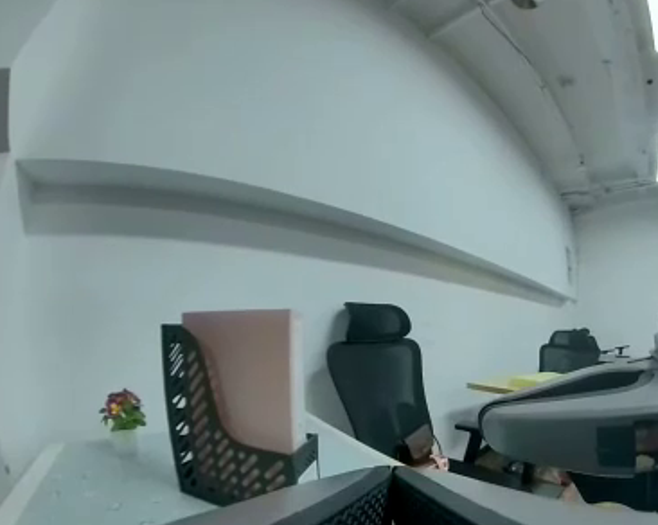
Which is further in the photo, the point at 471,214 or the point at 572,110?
the point at 572,110

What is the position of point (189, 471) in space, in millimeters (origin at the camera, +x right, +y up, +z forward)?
(-269, -347, 379)

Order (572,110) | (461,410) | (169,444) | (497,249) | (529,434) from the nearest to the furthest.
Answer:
1. (529,434)
2. (169,444)
3. (461,410)
4. (497,249)
5. (572,110)

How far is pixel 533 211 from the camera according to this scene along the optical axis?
2.21 metres

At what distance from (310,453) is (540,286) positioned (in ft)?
9.00

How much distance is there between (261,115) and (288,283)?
1.912 ft

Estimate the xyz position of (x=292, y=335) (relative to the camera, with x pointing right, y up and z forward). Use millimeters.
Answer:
(-53, -99, 369)

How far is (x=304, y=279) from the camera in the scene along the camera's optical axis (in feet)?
3.47

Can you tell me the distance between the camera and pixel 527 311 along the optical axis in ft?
7.03

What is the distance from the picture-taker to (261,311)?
391mm

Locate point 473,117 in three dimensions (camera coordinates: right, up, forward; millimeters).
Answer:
(995, 1125, 1785)

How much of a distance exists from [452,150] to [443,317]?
101.4 centimetres

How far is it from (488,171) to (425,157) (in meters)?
0.76

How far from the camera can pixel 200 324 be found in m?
0.43

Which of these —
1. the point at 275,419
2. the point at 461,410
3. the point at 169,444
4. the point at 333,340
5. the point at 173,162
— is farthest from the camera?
the point at 461,410

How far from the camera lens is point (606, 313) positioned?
101.31 inches

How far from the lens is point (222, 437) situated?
361 mm

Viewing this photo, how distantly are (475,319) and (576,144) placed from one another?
248.1 cm

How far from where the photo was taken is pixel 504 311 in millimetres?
1872

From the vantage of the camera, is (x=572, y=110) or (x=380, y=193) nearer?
(x=380, y=193)

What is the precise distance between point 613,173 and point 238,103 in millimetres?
4309

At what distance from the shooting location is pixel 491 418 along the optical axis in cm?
9.5

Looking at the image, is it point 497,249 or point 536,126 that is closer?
point 497,249
